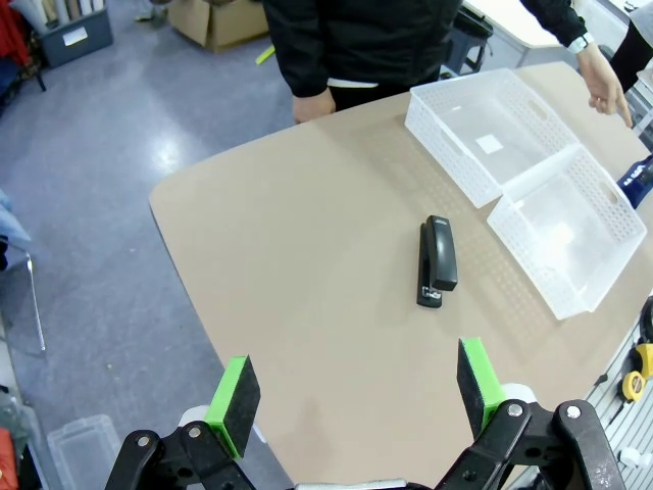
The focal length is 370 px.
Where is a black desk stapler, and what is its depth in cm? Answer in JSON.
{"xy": [439, 270], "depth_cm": 42.0}
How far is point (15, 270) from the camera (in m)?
1.23
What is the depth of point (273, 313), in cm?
42.9
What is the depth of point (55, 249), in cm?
130.5
